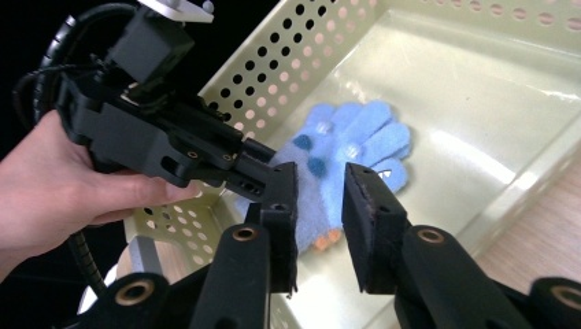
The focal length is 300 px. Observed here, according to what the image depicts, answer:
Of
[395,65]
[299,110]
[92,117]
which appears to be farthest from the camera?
[299,110]

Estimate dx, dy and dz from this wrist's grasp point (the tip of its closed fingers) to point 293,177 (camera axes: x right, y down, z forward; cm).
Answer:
(-0.8, -0.2, -1.9)

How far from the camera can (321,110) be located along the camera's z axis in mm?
250

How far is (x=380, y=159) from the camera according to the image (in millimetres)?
202

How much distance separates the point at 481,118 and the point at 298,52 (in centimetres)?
15.0

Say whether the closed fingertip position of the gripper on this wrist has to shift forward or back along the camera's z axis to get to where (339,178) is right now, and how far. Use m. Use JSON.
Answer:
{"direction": "forward", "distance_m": 0.095}

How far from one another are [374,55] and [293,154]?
125mm

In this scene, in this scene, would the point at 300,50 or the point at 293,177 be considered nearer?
the point at 293,177

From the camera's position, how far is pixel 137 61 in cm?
15.5

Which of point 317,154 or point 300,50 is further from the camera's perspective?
point 300,50

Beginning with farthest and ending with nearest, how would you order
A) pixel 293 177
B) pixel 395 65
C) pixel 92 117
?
pixel 395 65
pixel 92 117
pixel 293 177

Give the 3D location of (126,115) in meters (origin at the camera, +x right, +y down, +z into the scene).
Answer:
(-0.084, -0.025, 0.152)

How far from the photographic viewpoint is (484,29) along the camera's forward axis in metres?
0.214

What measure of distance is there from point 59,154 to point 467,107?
25.8 cm

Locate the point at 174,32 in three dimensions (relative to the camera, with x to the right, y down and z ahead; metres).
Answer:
(-0.062, -0.071, 0.160)

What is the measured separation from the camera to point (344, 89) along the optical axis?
0.269 meters

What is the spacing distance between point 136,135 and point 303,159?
11.0cm

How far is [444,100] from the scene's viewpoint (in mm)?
212

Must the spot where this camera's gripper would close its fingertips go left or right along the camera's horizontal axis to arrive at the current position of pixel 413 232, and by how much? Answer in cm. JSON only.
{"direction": "right", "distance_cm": 1.9}

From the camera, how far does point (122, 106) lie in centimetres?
15.6

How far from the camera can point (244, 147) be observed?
0.207 metres

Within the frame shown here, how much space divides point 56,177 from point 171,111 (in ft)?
0.241

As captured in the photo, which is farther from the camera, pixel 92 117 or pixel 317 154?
pixel 317 154

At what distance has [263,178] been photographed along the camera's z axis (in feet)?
0.610

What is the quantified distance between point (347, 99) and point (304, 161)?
82 millimetres

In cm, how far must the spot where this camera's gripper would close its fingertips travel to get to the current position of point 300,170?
10.1

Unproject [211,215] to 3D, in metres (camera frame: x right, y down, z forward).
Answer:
(-0.074, 0.049, 0.282)
